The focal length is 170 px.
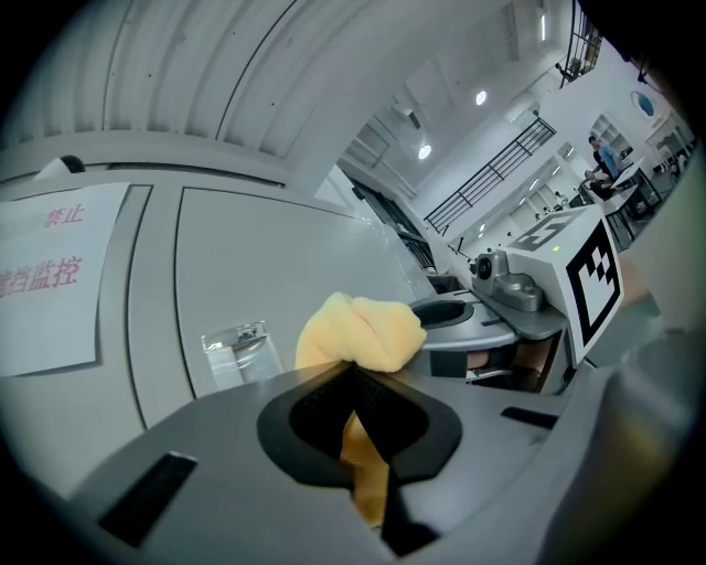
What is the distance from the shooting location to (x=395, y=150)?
3973 mm

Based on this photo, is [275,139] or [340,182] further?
[340,182]

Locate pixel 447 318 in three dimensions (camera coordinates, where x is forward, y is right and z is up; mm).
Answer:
(129, 82, -33)

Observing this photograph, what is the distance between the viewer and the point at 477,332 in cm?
8.0

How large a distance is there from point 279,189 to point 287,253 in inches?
4.52

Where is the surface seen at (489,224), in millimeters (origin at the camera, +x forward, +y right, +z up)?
(5636, 5773, 2304)

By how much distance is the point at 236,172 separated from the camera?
31.26 inches

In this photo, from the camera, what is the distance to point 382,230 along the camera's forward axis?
0.627 metres

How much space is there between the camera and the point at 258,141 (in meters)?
0.835

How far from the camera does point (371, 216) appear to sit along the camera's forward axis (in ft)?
6.097

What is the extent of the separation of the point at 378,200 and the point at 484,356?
5113 mm

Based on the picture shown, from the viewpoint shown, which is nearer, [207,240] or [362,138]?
[207,240]

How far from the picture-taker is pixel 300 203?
0.216m

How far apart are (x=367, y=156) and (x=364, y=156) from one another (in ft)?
0.321

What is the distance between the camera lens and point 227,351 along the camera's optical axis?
82mm

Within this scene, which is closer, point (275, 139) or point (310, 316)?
point (310, 316)

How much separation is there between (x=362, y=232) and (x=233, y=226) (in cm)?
20.8

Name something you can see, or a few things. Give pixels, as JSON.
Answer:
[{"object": "cloth", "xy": [359, 330]}]
